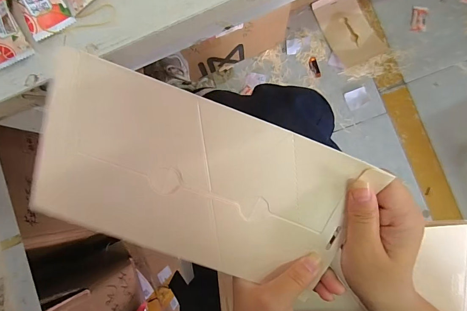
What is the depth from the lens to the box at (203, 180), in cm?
22.4
